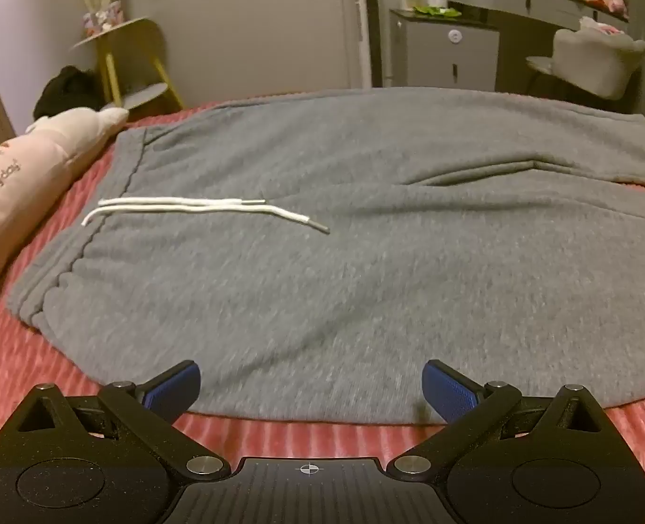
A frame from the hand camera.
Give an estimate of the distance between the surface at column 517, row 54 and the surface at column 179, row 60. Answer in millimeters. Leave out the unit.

1719

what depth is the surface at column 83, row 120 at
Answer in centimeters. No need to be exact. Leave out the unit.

42

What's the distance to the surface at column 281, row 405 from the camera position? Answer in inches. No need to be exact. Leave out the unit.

7

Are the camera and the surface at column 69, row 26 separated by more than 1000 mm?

Yes

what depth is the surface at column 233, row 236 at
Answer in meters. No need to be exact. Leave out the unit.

0.28

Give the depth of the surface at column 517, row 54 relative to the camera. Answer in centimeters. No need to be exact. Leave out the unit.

122

